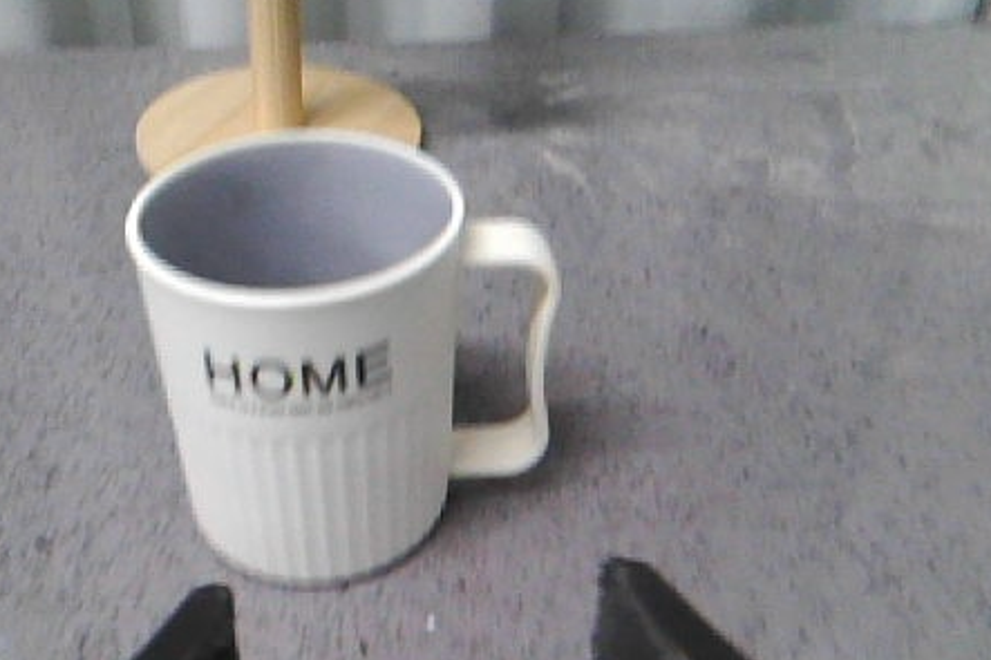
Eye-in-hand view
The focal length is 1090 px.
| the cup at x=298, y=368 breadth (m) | 0.10 |
